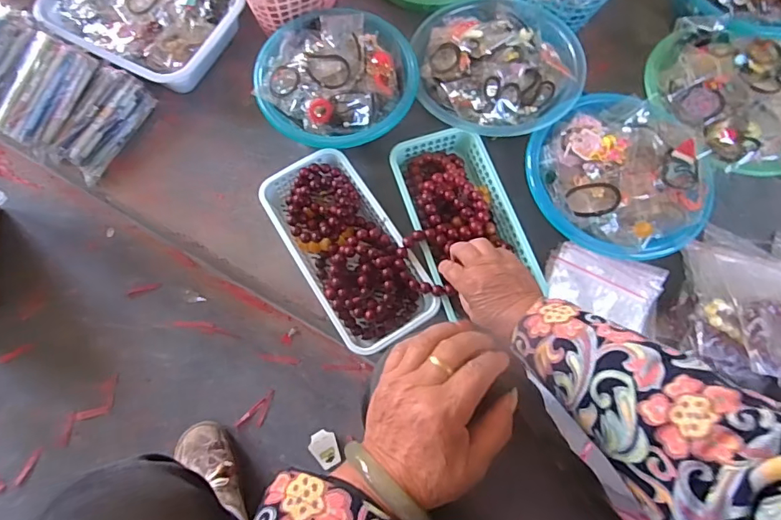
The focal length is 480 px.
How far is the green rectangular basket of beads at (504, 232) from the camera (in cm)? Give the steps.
Opposite edges: (392, 149), (459, 318)
Actual span ~ 24.1 cm
Span in pixels = sqrt((459 - 392)**2 + (318 - 149)**2) = 182 px
Distance = focal length * actual span / span in pixels = 480 * 24.1 / 182 = 63.6 cm
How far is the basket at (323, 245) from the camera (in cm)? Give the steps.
Opposite edges: (297, 160), (405, 337)
Actual span ~ 27.2 cm
Span in pixels = sqrt((405 - 297)**2 + (337 - 160)**2) = 207 px
Distance = focal length * actual span / span in pixels = 480 * 27.2 / 207 = 63.1 cm
